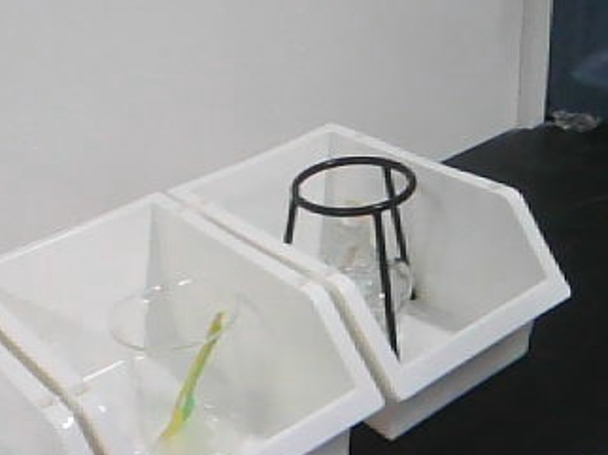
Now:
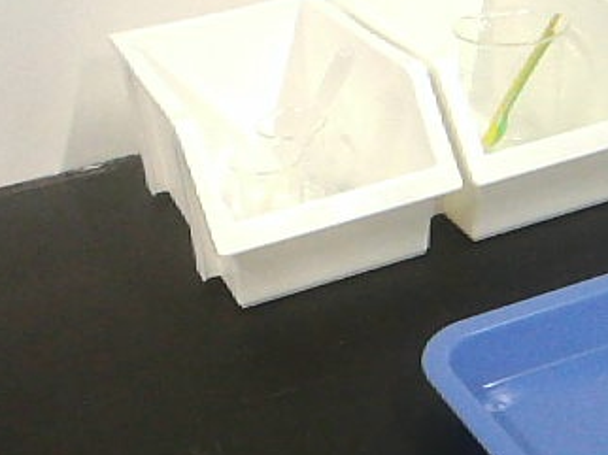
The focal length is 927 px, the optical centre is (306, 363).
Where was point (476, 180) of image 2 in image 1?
out of view
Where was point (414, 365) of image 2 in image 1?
out of view
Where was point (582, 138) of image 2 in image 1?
[270, 454]
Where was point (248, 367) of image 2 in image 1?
out of view
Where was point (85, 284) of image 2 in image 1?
out of view
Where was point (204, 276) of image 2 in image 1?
out of view
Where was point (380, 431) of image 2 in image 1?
out of view
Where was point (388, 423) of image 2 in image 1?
out of view
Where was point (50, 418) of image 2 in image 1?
out of view
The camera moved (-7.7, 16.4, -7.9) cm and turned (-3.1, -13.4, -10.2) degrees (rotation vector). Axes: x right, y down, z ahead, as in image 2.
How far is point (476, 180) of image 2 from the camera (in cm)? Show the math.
In image 1: out of view, so can't triangulate
Estimated depth ≈ 54.7 cm
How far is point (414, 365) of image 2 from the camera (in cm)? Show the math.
In image 1: out of view, so can't triangulate
Estimated depth ≈ 51.0 cm
